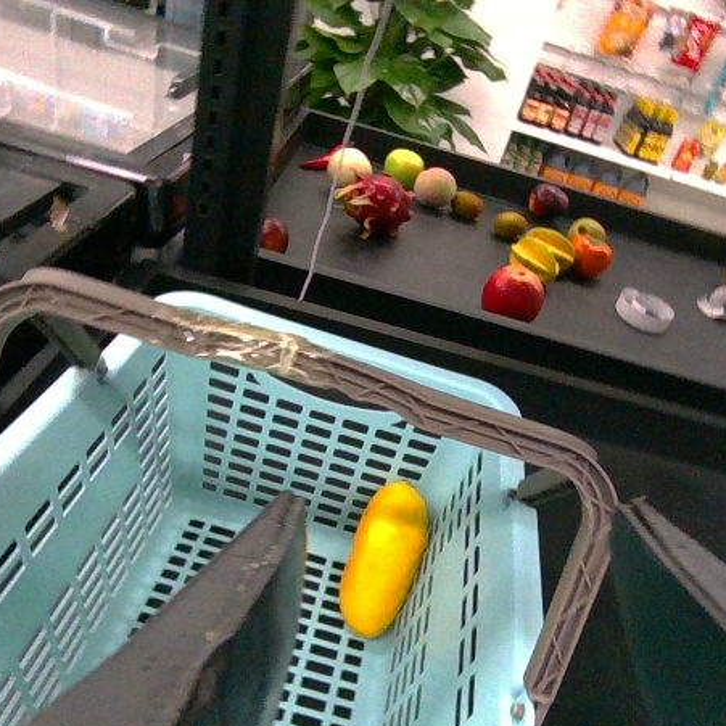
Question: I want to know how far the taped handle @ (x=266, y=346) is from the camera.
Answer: 0.246 m.

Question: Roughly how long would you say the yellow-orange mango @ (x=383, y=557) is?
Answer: 0.125 m.

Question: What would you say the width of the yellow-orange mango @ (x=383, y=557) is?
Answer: 0.055 m.

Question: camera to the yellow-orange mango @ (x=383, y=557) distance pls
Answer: 0.490 m.

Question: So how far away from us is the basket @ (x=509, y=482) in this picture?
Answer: 0.423 m.

